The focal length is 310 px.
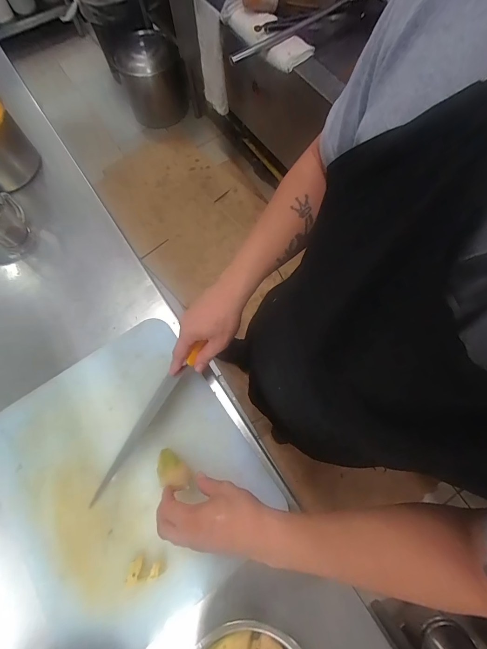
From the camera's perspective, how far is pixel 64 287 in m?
0.62

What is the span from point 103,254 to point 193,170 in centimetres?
128.5

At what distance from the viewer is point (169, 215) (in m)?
1.59

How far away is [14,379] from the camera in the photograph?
57.8 centimetres

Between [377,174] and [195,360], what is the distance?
13.09 inches

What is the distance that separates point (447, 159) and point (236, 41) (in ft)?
3.74

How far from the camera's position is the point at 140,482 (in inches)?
17.86

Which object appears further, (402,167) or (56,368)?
(56,368)

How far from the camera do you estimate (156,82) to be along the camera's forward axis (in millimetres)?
1628

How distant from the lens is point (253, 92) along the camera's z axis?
1.18 metres

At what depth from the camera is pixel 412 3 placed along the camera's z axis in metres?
0.21

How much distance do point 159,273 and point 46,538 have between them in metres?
1.24

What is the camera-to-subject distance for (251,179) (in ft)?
5.51

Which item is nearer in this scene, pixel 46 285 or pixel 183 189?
pixel 46 285

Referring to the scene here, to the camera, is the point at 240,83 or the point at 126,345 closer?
the point at 126,345

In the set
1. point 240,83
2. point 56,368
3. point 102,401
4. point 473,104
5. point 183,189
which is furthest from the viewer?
point 183,189

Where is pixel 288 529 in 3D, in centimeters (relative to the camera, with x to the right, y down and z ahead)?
(4.9, 22.2, 33.8)

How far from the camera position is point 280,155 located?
1496 millimetres

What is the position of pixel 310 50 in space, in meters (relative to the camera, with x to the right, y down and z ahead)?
(0.193, -0.790, 0.900)

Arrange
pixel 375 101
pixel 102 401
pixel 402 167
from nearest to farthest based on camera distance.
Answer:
1. pixel 402 167
2. pixel 375 101
3. pixel 102 401

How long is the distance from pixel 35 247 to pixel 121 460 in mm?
469

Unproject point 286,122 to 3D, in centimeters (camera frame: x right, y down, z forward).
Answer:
(18.6, -87.5, 135.1)

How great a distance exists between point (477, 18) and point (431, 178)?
8.4 centimetres
